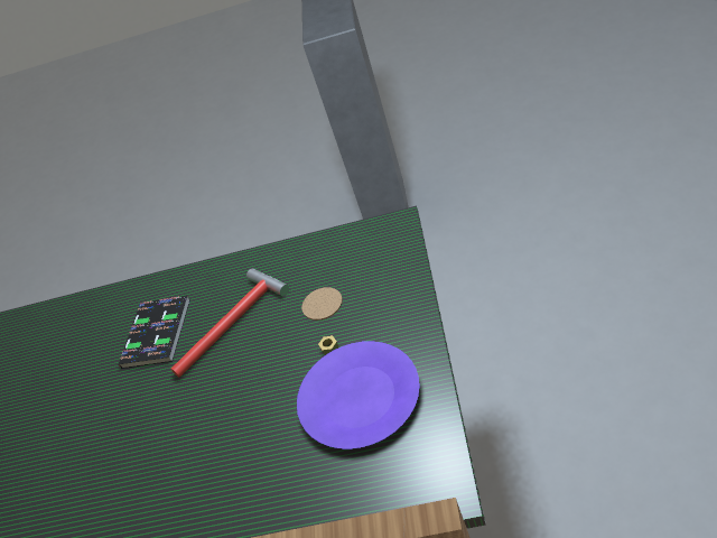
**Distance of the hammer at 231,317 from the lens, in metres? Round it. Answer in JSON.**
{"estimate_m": 1.4}

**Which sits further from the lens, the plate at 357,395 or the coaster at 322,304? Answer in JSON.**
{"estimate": "coaster"}

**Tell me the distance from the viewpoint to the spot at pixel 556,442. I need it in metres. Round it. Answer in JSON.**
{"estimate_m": 2.1}

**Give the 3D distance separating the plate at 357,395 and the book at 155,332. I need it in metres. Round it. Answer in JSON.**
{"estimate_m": 0.5}

